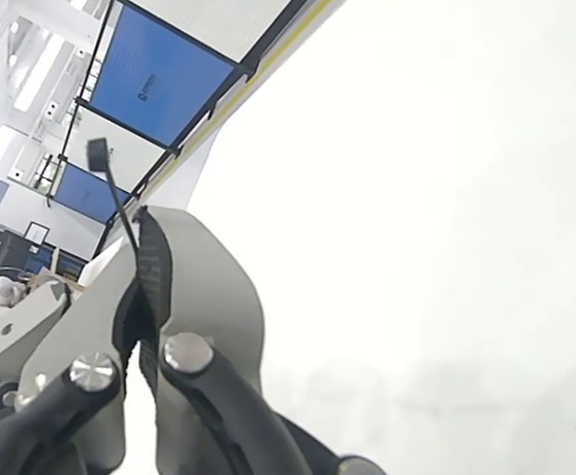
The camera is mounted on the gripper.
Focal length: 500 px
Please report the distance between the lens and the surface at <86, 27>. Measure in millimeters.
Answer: The depth is 6244 mm.
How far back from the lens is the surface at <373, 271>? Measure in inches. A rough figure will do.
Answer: It's 11 in away.
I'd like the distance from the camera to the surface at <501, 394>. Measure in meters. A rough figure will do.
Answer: Approximately 0.20 m.
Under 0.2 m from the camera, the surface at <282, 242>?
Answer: No
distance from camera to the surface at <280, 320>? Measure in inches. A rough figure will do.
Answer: Approximately 13 in.
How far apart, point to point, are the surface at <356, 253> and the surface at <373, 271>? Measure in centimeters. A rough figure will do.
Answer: It's about 2 cm.
